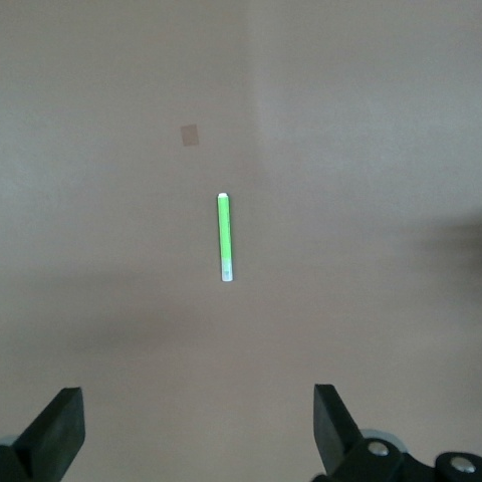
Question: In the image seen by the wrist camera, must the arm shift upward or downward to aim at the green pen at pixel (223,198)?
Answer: In this camera frame, the fingers aim at the green pen once they move up.

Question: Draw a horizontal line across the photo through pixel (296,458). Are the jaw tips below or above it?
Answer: In the photo, the jaw tips are above pixel (296,458).

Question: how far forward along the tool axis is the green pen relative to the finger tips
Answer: The along-axis distance from the fingertips to the green pen works out to 42.5 centimetres.

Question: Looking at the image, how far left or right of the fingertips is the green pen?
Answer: For the fingers to line up with the green pen, the hand should shift 0.7 centimetres to the right.

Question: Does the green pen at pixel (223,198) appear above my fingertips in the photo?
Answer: Yes.

